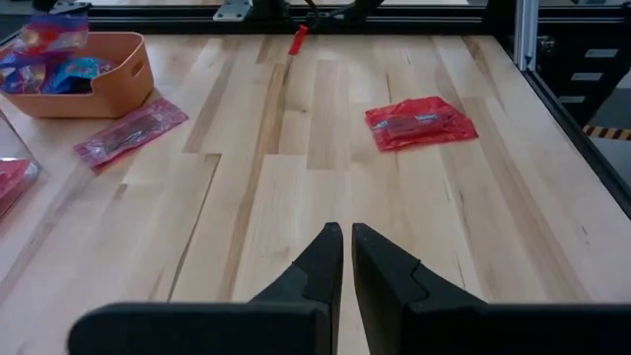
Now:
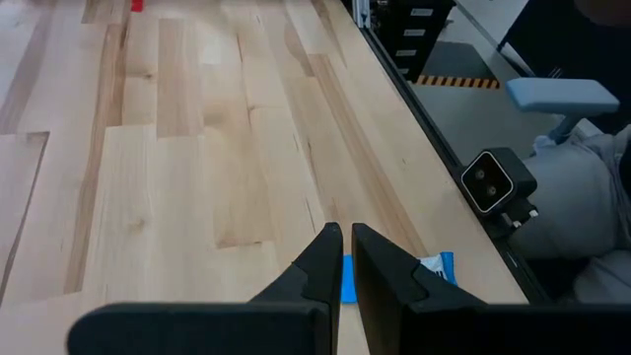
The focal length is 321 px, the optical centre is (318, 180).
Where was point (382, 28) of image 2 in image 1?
[542, 71]
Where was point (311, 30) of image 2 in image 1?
[464, 72]
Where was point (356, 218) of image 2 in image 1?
[519, 290]
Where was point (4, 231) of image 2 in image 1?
[179, 236]
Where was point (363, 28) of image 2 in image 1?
[526, 71]
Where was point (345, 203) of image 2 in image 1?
[505, 271]
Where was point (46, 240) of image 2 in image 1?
[208, 251]
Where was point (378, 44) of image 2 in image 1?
[545, 90]
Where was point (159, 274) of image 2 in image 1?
hidden
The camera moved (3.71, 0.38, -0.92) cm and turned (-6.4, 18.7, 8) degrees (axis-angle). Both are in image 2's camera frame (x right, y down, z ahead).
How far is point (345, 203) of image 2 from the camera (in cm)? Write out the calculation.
Match in image 1: (505, 271)
Lens distortion: small
With the camera's turn undone = (505, 271) rotated by (6.4, -18.7, -8) degrees = (388, 208)
Shift in x = 388 − 345 = 43 px
Pixels from centre = 388 − 318 = 70 px
Depth = (focal length × move right − pixels from centre × move ahead) ÷ shift = (321 × 3.71 − 70 × (-0.92)) ÷ 43 = (1190.91 − (-64.4)) ÷ 43 = 1255.31 ÷ 43 = 29.2 cm
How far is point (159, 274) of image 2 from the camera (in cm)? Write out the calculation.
Match in image 1: hidden, so can't triangulate
Depth ≈ 22.3 cm
